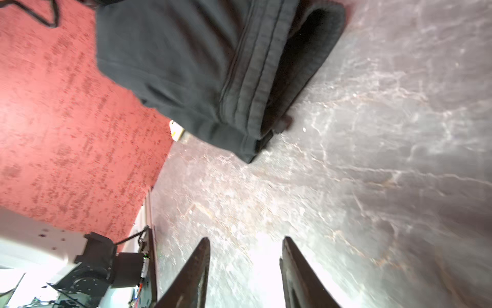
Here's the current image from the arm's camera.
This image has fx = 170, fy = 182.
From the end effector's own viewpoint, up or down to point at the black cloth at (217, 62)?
Up
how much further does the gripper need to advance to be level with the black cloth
12.9cm
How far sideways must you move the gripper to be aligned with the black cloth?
Left: 2.3cm
